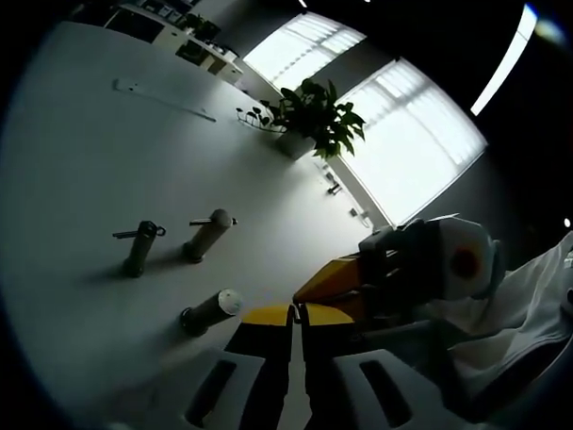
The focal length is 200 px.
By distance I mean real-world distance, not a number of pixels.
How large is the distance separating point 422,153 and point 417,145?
11.6 centimetres

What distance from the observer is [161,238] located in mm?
175

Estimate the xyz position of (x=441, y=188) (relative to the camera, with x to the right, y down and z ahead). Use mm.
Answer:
(1849, -331, 1847)

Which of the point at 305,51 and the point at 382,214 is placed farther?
the point at 305,51

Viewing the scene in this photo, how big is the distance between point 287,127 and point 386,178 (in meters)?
1.874

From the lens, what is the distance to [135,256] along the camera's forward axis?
11.4 centimetres

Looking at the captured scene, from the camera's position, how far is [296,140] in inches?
29.95

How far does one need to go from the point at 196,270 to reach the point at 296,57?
12.217ft

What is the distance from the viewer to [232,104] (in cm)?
70.4

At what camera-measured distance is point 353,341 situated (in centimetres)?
6.6

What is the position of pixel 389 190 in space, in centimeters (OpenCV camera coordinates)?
(123.1, -30.3, 215.1)

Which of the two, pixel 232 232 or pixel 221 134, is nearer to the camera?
pixel 232 232

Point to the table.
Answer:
(65,175)

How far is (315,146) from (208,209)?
57.5cm

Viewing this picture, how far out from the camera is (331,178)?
132.9 cm

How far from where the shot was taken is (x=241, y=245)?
10.52 inches

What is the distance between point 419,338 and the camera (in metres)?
0.226

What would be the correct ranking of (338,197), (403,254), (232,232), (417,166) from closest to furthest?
1. (403,254)
2. (232,232)
3. (338,197)
4. (417,166)
